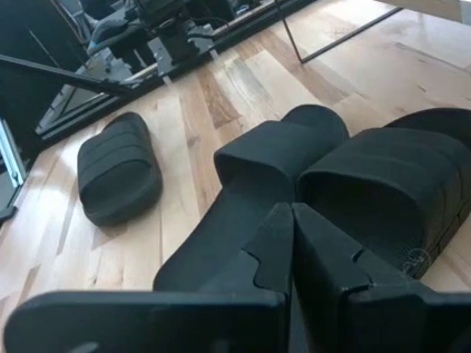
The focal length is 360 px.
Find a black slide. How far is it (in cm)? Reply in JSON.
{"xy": [117, 165], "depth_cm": 42.5}
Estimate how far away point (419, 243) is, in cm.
20.9
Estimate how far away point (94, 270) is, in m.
0.374
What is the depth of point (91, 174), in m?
0.429
